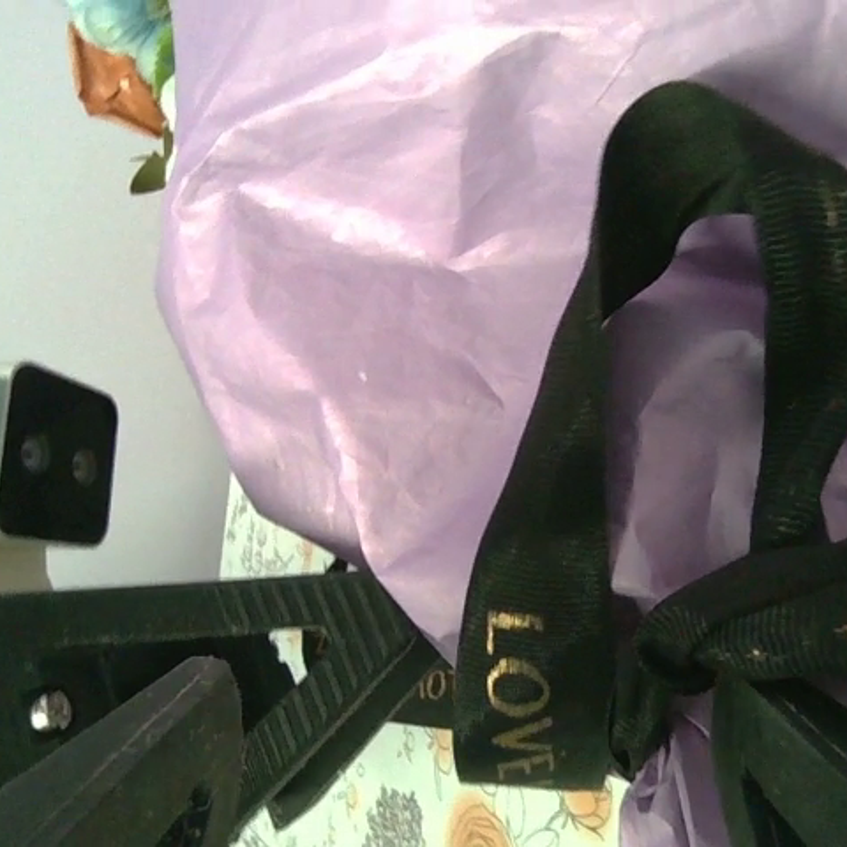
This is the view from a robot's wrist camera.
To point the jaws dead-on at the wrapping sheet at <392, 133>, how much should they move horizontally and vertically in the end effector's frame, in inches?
left 0.7in, up 2.4in
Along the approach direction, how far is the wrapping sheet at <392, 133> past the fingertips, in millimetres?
approx. 65mm
